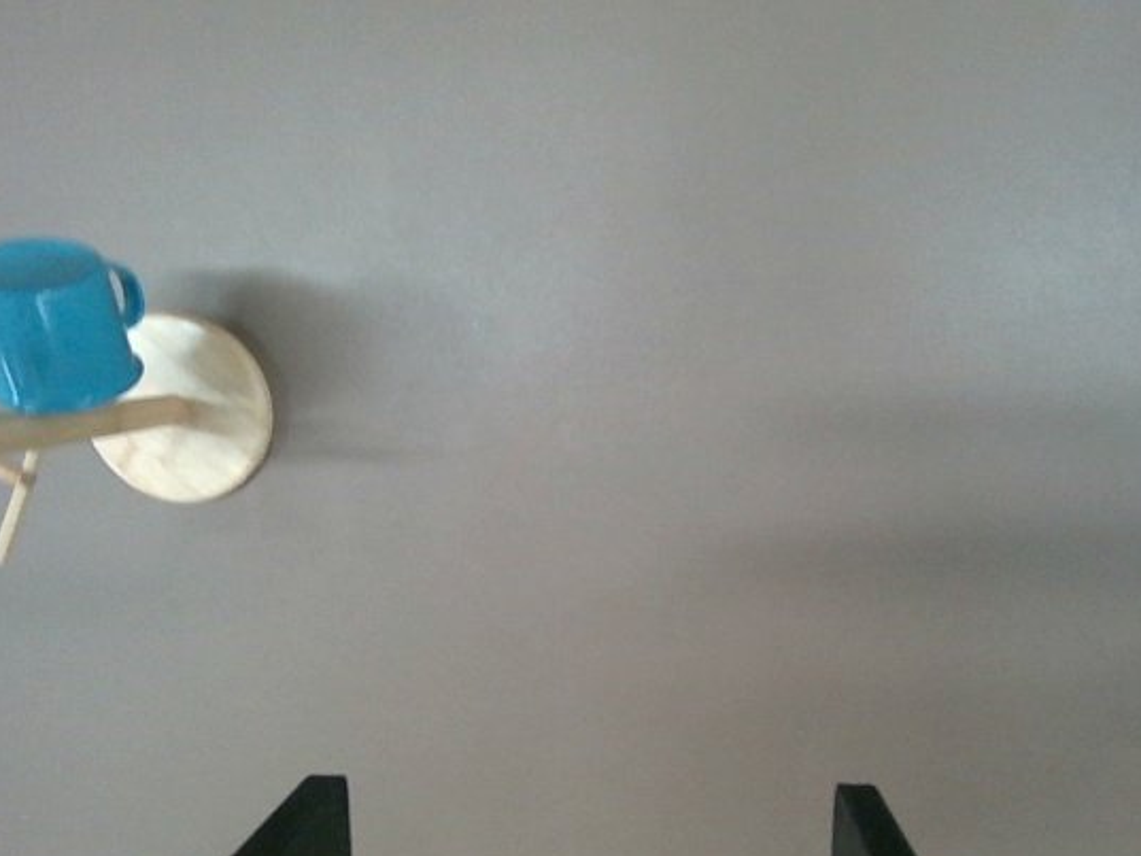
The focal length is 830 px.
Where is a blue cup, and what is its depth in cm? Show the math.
Location: (49, 319)
Endpoints: (39, 238), (74, 409)
Size in pixels = sqrt((74 - 39)^2 + (409 - 238)^2) = 175 px
True size ≈ 8.9 cm
Distance from the camera = focal length * true size / size in pixels = 830 * 8.9 / 175 = 42.2 cm
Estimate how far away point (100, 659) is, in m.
0.62
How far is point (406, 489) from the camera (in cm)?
58.5
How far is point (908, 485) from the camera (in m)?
0.57
